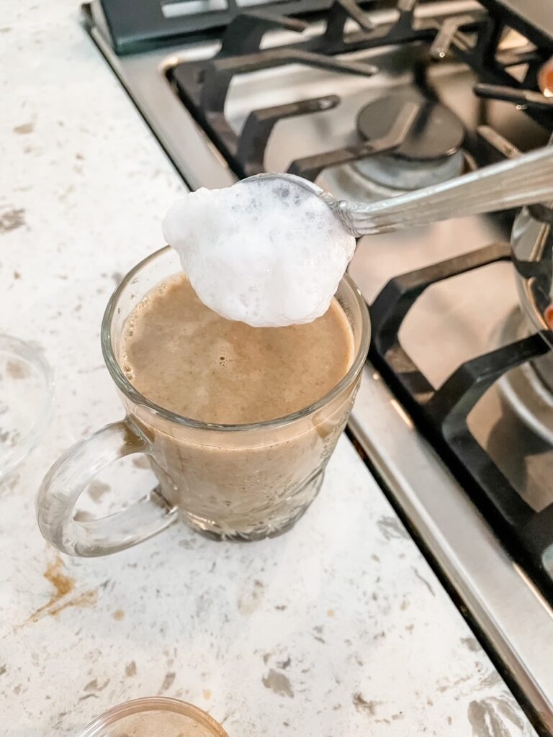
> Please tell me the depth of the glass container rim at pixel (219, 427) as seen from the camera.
About 302 mm.
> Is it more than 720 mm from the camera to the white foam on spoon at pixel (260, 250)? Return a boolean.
False
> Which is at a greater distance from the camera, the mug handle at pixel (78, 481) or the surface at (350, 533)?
The surface at (350, 533).
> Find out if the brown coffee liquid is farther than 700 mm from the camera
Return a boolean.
False
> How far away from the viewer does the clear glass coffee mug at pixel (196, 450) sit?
About 320 mm.
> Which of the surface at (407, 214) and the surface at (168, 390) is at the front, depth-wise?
The surface at (407, 214).
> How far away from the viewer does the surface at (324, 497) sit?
About 372 mm.
